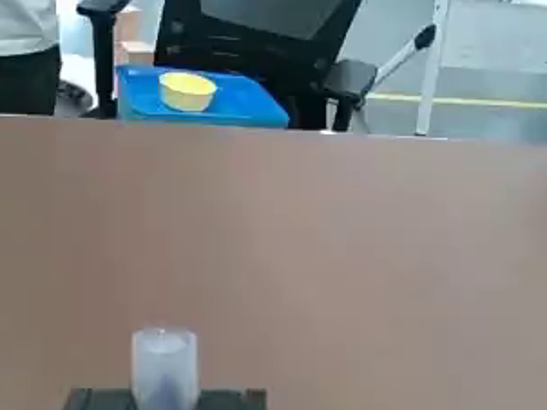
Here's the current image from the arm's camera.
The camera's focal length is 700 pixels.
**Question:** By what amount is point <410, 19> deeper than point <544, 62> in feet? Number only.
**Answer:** 2.4

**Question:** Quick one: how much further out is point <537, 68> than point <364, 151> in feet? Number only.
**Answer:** 7.5

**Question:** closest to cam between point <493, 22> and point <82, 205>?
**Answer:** point <82, 205>

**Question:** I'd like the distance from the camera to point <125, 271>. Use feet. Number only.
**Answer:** 1.9

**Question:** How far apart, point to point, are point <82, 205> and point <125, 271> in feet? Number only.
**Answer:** 0.4

